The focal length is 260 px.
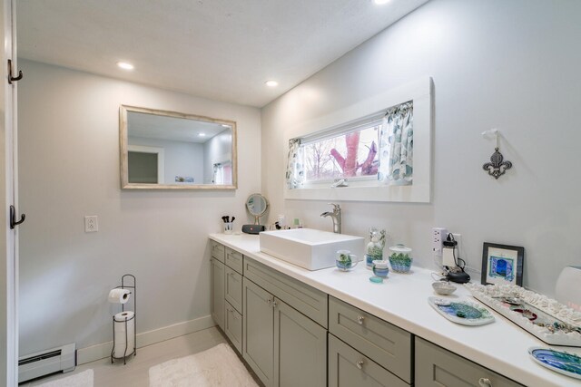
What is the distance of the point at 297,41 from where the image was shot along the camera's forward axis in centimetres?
172

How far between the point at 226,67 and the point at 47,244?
197 centimetres

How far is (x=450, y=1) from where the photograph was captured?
1.29 metres

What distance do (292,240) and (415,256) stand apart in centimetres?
70

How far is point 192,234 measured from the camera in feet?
8.41

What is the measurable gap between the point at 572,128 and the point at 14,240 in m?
2.35

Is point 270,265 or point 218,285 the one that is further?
point 218,285

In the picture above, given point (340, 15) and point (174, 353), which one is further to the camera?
point (174, 353)

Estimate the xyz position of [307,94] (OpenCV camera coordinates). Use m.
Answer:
(0.15, -0.88, 2.27)

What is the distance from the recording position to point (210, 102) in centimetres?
269

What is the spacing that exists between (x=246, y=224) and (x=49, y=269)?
5.44ft

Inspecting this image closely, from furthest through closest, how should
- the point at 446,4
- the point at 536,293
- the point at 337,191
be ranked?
the point at 337,191 → the point at 446,4 → the point at 536,293

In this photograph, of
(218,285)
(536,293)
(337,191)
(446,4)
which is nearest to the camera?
(536,293)

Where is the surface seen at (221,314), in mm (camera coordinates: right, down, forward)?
(-643, 1133, 2393)

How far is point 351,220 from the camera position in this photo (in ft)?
6.06

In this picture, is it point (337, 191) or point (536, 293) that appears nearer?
point (536, 293)

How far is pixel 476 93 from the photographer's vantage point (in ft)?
3.94

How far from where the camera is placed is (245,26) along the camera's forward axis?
1.58m

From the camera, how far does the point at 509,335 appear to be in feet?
2.48

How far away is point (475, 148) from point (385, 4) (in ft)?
2.98

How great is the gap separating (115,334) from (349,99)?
2.60 m

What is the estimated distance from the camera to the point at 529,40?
1.04 metres

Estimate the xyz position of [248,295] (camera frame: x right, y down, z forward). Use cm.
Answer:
(-31, 75, 189)
